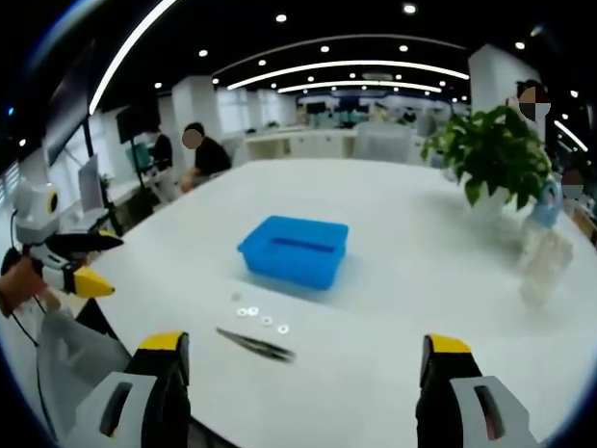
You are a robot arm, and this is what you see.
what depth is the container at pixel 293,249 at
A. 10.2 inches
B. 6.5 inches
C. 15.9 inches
C.

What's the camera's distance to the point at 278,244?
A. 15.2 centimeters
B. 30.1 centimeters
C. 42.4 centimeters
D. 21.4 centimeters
C.

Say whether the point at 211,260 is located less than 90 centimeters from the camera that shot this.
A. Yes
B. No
A.

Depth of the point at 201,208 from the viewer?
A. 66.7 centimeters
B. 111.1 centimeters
A.

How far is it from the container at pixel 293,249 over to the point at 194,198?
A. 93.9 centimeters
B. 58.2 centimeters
B.

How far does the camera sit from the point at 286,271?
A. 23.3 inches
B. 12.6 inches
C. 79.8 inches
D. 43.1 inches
B.

